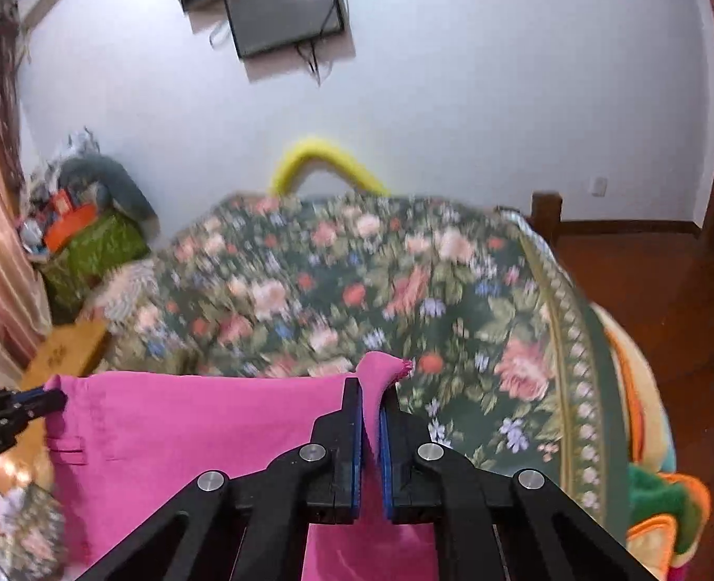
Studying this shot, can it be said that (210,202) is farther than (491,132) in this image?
Yes

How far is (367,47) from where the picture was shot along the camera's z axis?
3.086 ft

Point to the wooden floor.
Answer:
(663, 277)

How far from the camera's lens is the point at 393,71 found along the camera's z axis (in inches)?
39.19

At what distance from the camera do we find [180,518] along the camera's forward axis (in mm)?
51

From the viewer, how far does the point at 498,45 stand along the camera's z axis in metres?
0.865

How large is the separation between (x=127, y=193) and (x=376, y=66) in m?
1.245

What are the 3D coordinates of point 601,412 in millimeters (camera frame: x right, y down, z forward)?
(202, 97, 197)

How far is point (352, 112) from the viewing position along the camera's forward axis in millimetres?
1111

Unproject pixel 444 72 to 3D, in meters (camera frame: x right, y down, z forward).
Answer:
(0.318, -0.817, 0.973)

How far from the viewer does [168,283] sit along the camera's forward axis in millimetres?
533

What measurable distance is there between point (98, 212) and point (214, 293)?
1273 millimetres

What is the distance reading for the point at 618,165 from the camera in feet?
3.483

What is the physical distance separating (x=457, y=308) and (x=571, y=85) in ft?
4.227

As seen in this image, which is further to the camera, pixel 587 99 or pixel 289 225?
pixel 587 99

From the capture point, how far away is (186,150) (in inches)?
47.98

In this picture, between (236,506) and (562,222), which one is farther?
(562,222)

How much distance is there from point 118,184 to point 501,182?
1744mm
